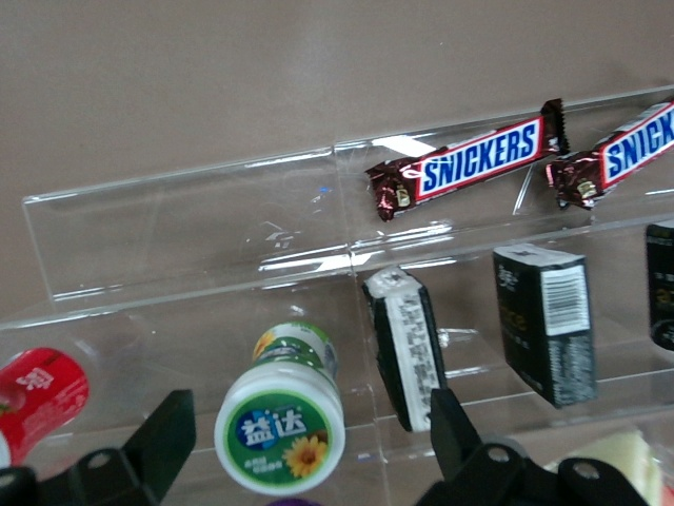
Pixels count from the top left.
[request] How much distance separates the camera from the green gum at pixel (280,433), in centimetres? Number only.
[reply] 16.9
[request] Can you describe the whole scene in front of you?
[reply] A clear plastic tiered rack holds several packaged items against a plain greyish-brown surface. Snickers bars lie on the upper tier, with black boxes, a white and green bottle and a red container below them. Two dark gripper fingers reach in from the bottom edge.
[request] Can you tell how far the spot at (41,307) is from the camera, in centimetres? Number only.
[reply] 32.9
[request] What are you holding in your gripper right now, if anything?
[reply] Nothing that can be seen.
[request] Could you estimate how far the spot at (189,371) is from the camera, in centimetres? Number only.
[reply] 33.6
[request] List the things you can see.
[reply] Snickers bars, black boxes, a white and green bottle, a red container, a clear plastic rack, gripper fingers
